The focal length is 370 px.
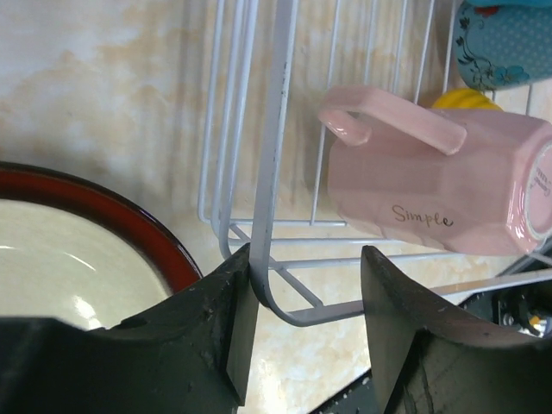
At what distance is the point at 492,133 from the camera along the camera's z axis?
0.522 feet

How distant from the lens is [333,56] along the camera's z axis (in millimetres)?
256

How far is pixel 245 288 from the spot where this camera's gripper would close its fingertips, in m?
0.044

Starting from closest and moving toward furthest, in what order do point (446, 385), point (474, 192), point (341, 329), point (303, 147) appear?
point (446, 385), point (474, 192), point (303, 147), point (341, 329)

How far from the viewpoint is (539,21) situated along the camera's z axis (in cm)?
21.7

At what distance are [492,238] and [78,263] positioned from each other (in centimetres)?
18.9

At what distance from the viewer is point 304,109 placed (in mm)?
251

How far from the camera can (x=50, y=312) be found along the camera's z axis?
0.178m

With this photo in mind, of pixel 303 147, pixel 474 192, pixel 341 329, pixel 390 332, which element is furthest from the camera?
pixel 341 329

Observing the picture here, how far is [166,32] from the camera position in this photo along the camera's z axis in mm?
201

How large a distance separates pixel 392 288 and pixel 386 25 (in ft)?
0.828

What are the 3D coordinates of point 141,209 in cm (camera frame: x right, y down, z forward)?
(-6.4, 0.1, 18.6)

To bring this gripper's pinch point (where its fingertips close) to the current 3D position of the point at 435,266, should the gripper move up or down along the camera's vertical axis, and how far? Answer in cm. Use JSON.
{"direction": "down", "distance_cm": 3.9}

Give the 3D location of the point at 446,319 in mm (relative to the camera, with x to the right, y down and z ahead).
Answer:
(35, 23, 73)

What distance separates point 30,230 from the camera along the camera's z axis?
0.533 ft

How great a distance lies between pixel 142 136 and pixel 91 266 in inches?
2.77

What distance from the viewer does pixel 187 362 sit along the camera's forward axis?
6.1 cm

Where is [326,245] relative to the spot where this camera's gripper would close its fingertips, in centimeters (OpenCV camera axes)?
(2.5, 0.9, 12.7)

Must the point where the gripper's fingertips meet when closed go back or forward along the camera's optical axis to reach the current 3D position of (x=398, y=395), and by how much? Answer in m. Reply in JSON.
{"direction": "back", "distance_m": 0.070}

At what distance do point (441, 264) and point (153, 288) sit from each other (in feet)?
0.918

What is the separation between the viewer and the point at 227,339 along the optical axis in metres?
0.087

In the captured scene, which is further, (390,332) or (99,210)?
(99,210)

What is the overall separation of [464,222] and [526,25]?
0.506 ft

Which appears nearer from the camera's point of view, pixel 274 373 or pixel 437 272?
pixel 274 373

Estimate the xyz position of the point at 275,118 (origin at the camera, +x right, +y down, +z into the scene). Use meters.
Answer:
(0.000, -0.027, 0.113)

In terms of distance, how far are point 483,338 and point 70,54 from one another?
0.201 m
